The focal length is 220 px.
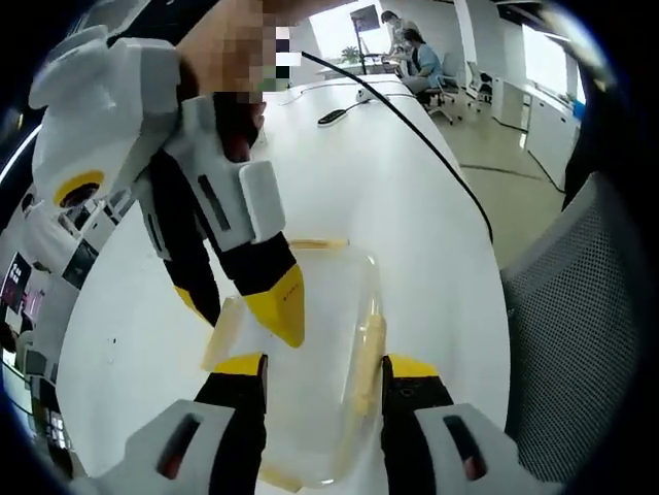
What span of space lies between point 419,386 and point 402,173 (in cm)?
32.4

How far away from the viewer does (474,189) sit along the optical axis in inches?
57.06

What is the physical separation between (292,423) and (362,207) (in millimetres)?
269

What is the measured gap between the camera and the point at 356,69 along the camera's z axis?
6.709 ft

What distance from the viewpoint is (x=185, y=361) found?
0.676ft

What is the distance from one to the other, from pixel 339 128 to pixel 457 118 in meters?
3.22

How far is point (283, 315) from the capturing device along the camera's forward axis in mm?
107

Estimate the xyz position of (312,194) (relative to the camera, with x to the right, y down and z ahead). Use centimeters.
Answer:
(-2.2, -9.5, 33.5)

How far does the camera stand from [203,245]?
138 mm

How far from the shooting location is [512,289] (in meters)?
0.17

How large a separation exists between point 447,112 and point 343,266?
3643mm

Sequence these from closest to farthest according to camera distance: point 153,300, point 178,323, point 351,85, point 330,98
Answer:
point 178,323, point 153,300, point 330,98, point 351,85

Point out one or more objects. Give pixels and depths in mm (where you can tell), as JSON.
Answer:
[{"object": "white table", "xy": [413, 227], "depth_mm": 254}, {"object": "black cable", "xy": [431, 146]}, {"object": "clear plastic container", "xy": [324, 309]}, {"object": "grey mesh chair", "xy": [577, 340]}]

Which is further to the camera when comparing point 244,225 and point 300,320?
point 300,320

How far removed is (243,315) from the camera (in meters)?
0.23

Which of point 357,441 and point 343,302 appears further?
point 343,302

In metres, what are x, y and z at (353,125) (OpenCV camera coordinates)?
(0.071, -0.336, 0.493)

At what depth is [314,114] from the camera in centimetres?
62.0
